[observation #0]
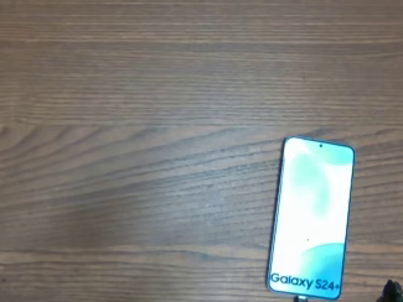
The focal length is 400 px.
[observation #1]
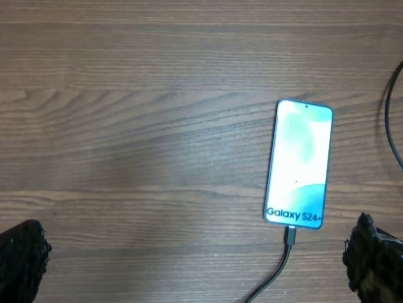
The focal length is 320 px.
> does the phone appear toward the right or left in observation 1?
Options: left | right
right
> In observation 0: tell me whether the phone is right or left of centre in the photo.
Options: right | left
right
